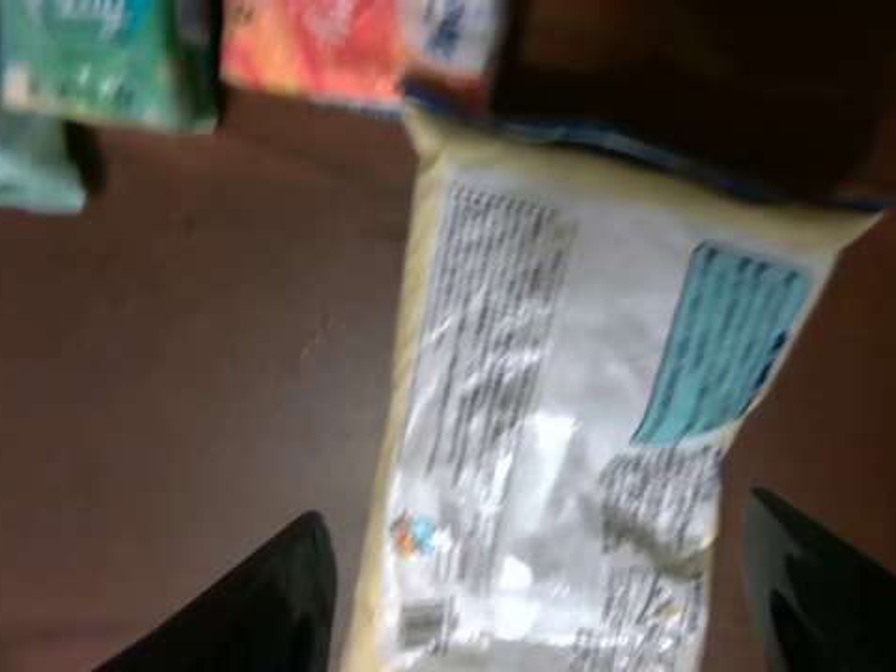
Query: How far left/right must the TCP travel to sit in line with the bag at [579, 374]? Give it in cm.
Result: Relative to the jaws, the side-to-side position of the bag at [579, 374] is 1.6 centimetres to the right.
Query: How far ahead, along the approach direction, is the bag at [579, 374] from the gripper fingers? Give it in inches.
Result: Projected onto the approach axis, the distance from the fingertips to the bag at [579, 374] comes to 2.9 inches.
